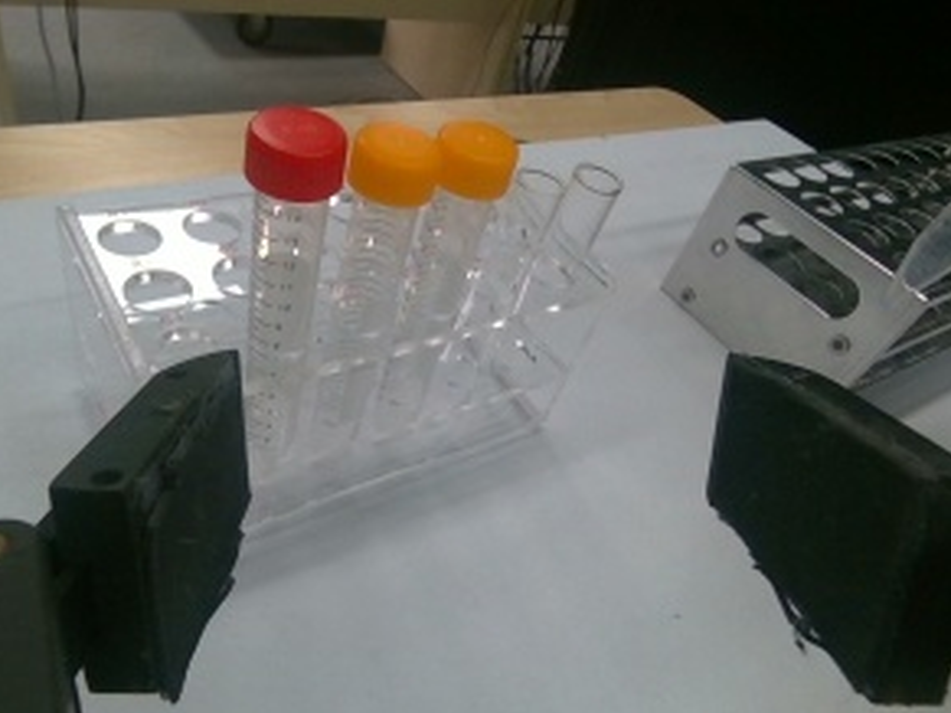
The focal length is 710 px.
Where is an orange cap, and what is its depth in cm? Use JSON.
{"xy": [390, 171], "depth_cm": 15.7}
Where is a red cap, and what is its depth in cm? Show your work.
Location: (295, 135)
Edges: (246, 155), (344, 155)
Apparent span = 344 − 246 = 98 px
True span ≈ 2.0 cm
Distance from the camera = focal length × true span ÷ apparent span = 710 × 2.0 ÷ 98 = 14.5 cm
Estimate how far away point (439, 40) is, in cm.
202.8
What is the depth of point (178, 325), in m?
0.18
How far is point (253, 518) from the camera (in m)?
0.23
